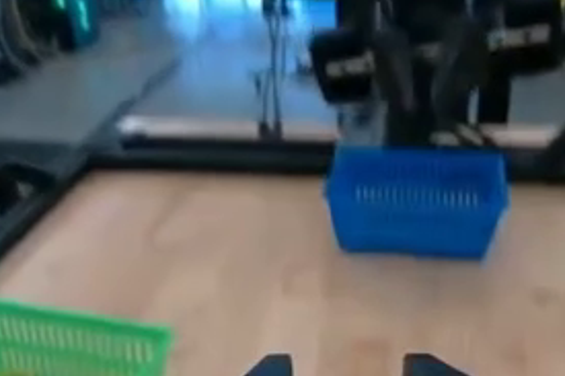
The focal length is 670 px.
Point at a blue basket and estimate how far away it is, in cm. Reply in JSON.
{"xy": [416, 204], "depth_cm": 54.8}
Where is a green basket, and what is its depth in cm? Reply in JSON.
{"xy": [83, 352], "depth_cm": 42.7}
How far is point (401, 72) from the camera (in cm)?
49.5
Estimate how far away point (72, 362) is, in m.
0.432
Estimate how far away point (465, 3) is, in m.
0.498
